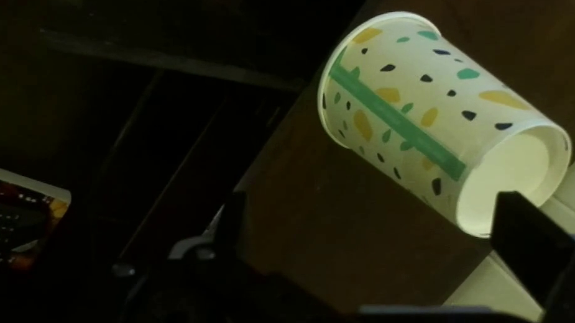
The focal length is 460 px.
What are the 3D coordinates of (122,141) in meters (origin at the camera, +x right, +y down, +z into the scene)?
(-0.181, -0.022, 0.500)

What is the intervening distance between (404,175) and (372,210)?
0.393 ft

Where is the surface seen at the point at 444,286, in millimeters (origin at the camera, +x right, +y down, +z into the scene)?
(144, 115, 421)

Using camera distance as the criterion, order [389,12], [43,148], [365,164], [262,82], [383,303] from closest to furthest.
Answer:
[389,12]
[262,82]
[365,164]
[383,303]
[43,148]

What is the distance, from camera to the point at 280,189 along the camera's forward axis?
0.953 ft

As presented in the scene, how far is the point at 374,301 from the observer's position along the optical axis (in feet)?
1.292

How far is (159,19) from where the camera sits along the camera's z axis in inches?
12.36

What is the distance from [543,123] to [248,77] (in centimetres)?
15.9

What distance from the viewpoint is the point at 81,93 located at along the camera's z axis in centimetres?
47.1

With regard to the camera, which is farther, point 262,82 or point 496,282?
point 496,282

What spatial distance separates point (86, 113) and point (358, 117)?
35.2 centimetres

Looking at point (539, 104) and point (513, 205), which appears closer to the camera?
point (513, 205)

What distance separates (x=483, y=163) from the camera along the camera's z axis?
180 mm

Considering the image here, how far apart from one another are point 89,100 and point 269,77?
0.918 ft

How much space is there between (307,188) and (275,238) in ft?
0.140

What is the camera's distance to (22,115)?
46.1 cm

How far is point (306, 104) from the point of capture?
0.872 feet

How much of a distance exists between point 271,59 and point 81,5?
0.124m

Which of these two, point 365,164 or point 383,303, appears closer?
point 365,164

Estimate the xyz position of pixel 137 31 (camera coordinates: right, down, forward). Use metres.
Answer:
(-0.089, -0.078, 0.271)

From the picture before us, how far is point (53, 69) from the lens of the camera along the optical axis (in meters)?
0.449

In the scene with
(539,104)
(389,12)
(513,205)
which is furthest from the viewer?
(539,104)

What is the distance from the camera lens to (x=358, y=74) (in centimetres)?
23.9
